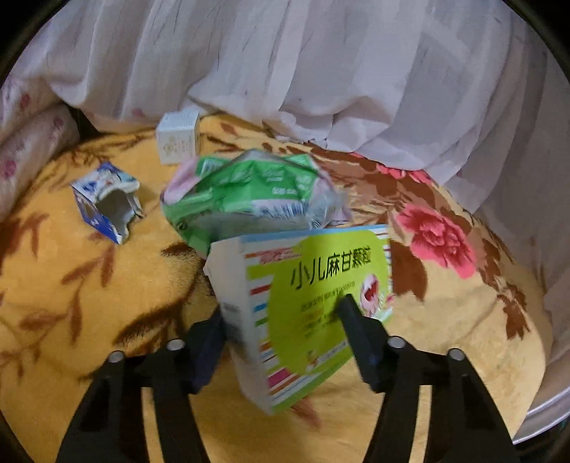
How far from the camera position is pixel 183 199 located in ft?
0.440

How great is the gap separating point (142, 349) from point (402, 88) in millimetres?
556

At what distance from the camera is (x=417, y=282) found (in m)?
0.225

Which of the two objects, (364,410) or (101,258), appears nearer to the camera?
(364,410)

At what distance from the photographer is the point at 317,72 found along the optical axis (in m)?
0.309

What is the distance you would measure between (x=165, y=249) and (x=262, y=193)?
10.6 centimetres

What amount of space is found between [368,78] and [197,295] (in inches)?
17.80

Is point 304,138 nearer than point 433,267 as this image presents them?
No

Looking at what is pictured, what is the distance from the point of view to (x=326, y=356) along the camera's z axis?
4.35 inches

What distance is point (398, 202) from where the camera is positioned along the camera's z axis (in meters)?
0.345

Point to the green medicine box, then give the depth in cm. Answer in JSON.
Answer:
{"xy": [306, 306], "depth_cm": 10.2}

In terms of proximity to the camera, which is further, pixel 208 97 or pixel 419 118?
pixel 419 118

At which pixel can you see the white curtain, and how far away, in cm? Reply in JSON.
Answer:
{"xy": [320, 71], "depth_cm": 30.8}

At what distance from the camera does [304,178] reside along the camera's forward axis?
197mm

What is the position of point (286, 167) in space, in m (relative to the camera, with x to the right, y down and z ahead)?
(-0.001, -0.073, 0.192)

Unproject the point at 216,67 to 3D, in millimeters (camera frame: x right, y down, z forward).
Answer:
(-136, -346, 299)

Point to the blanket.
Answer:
[88, 356]

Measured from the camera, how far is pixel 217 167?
0.158m

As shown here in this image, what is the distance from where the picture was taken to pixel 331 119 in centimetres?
41.3

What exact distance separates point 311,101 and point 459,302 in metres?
0.428
